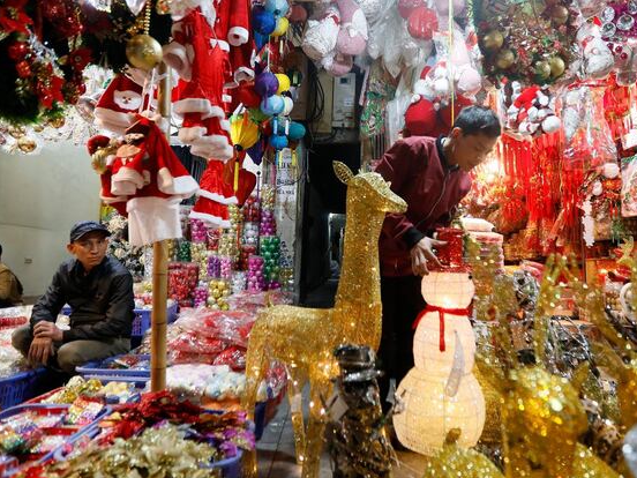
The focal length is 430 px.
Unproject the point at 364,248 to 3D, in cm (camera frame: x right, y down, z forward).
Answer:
(18, 3, 162)

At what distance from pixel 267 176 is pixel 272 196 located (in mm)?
342

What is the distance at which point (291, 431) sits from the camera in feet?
7.75

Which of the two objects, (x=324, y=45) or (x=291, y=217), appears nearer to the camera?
(x=324, y=45)

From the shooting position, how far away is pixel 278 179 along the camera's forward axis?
6.31 metres

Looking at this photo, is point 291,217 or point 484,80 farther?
point 291,217

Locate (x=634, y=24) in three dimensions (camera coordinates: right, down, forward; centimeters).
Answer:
(220, -150, 267)

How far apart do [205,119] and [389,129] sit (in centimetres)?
297

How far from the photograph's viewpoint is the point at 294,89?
17.7ft

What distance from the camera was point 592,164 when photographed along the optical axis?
413cm

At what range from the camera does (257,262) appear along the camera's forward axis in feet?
18.0

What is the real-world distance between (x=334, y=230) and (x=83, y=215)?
9100 millimetres

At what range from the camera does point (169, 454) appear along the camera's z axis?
1.14 meters

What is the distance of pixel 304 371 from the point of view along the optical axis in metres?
1.75

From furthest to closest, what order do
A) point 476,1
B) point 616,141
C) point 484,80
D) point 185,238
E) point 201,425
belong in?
point 185,238 > point 616,141 > point 484,80 > point 476,1 > point 201,425

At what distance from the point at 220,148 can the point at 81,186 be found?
22.2 feet

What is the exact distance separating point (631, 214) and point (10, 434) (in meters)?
5.53

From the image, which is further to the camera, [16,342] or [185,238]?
[185,238]

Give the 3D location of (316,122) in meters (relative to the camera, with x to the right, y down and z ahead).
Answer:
(-0.01, -1.84, 6.65)

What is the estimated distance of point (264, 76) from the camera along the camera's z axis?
10.4ft

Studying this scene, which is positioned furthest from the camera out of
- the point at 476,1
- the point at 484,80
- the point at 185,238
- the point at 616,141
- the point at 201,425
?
the point at 185,238

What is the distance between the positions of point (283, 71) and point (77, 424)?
13.8 ft

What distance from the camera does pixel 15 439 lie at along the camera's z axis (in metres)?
1.51
